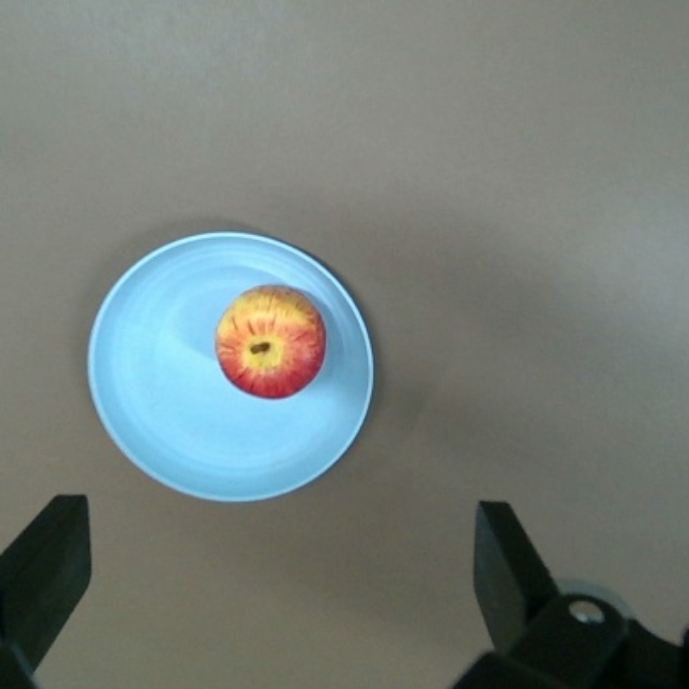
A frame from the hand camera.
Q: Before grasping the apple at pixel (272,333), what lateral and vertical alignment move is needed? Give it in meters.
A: 0.023 meters to the left, 0.014 meters up
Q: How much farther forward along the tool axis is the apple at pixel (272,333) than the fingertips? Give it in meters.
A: 0.251 meters
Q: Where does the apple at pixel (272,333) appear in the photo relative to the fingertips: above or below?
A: above
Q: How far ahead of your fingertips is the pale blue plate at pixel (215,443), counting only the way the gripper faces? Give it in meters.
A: 0.319 meters
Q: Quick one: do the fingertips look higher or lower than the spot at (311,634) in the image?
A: higher
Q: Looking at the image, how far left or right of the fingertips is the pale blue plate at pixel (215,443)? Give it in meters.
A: 0.072 meters to the left
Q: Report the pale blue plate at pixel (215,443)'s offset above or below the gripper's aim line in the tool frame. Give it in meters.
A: 0.080 meters down
